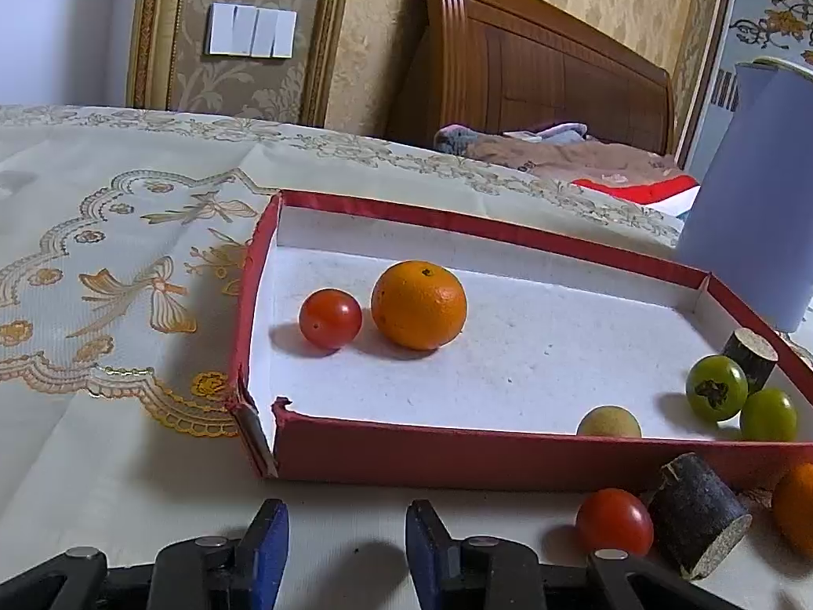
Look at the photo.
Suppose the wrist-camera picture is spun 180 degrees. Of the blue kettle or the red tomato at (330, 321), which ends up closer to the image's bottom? The blue kettle
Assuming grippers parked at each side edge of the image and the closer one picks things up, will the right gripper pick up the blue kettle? Yes
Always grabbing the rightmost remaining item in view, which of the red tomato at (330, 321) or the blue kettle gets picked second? The red tomato
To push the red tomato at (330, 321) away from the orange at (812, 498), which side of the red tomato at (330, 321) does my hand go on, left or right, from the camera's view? Right
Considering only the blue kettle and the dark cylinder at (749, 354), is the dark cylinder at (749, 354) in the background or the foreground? The foreground
